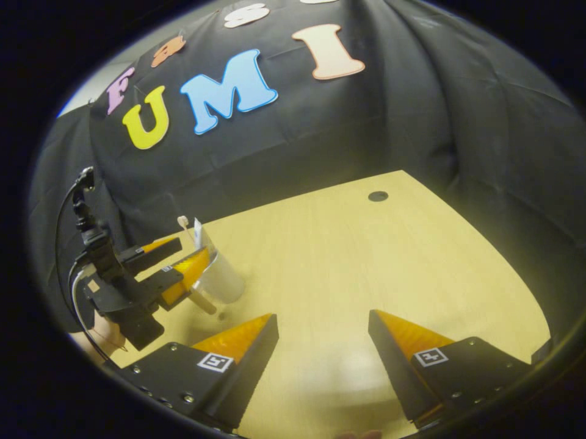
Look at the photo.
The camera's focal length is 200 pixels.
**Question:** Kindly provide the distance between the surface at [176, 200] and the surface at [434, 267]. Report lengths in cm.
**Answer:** About 95.4 cm, straight-line.

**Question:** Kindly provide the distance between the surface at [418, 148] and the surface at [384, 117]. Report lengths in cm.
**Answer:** About 16.4 cm, straight-line.

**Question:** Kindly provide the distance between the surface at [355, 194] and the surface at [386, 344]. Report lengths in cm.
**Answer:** About 51.0 cm, straight-line.

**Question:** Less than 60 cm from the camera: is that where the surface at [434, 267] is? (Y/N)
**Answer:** Y

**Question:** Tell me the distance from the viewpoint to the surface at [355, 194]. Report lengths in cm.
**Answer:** Maybe 55.3 cm.

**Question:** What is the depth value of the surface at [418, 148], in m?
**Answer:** Estimated at 0.521 m.

